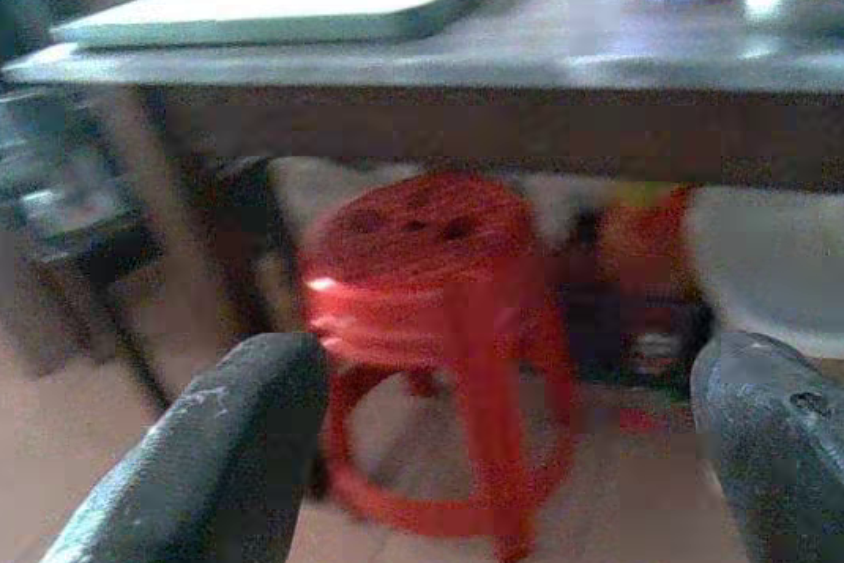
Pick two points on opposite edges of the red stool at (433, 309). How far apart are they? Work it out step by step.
Real span ≈ 49.0 cm
Endpoints: (415, 178), (466, 536)
Span in pixels = √((466 - 415)² + (536 - 178)²) = 362 px
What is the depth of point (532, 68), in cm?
39.8
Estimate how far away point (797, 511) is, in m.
0.071
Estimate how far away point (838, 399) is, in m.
0.074
